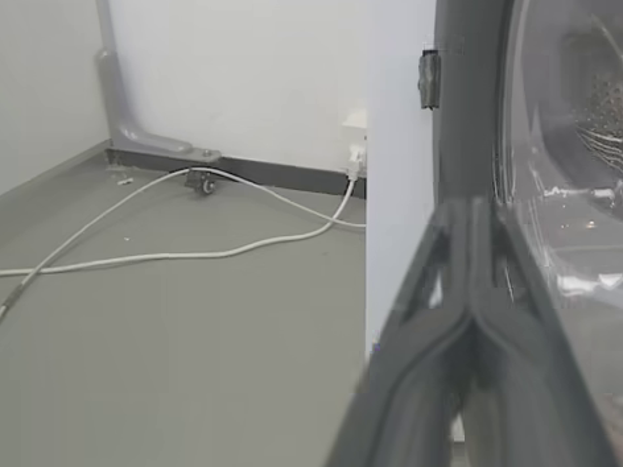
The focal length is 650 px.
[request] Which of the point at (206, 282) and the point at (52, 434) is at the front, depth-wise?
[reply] The point at (52, 434)
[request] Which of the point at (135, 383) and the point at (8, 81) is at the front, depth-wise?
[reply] The point at (135, 383)
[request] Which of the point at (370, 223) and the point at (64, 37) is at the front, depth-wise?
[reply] The point at (370, 223)
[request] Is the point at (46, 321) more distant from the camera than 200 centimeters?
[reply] No
